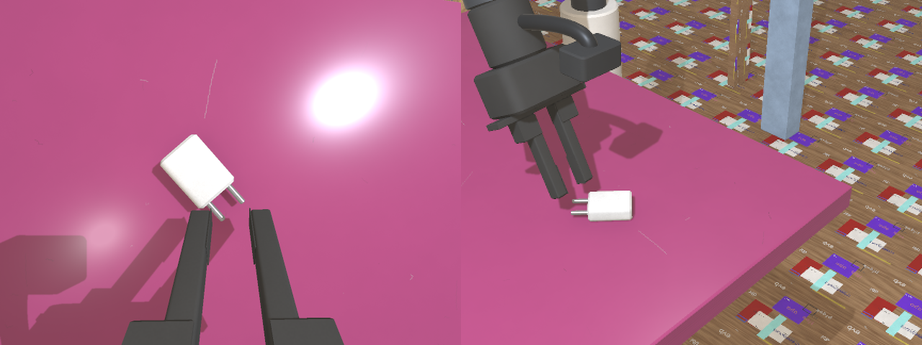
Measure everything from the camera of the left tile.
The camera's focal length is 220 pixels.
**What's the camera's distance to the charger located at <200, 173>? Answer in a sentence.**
Its depth is about 14.7 centimetres.

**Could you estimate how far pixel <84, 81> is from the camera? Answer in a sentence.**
It's about 15.8 centimetres away.

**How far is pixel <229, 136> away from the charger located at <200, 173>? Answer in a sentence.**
I get 3.9 centimetres.

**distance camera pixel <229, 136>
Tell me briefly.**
About 16.5 centimetres.

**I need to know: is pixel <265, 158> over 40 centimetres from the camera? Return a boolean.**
False

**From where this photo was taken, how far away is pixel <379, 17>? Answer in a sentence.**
The depth is 16.9 centimetres.

